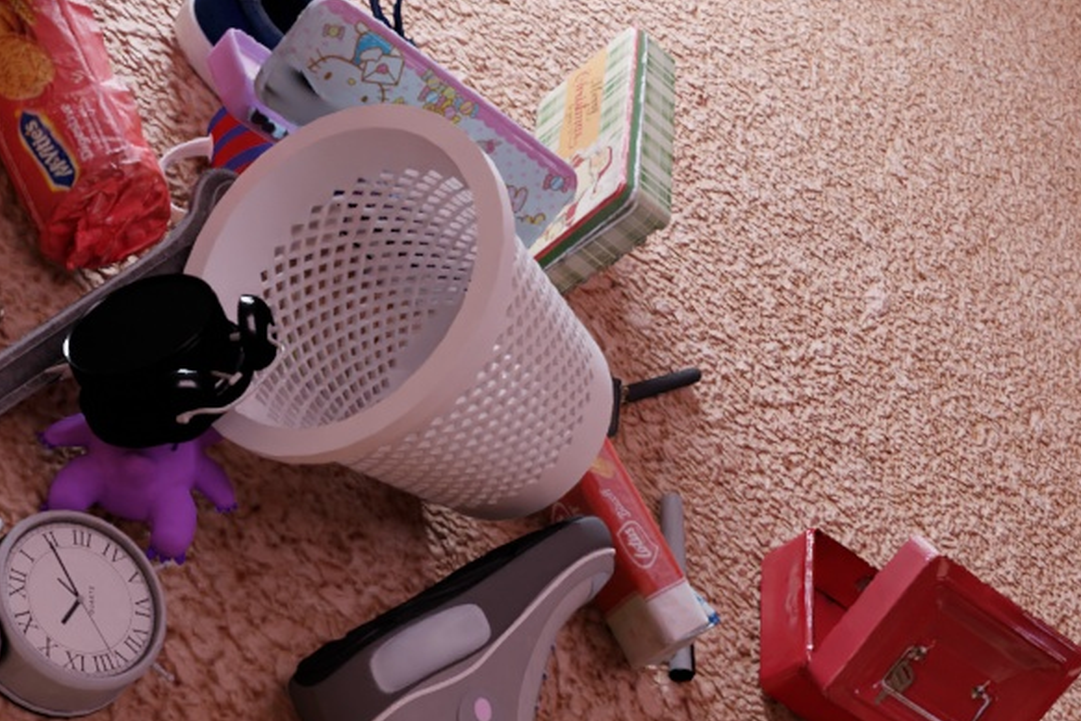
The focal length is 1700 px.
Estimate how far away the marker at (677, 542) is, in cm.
111.6
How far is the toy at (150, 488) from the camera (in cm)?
86.2
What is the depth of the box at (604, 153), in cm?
124.0
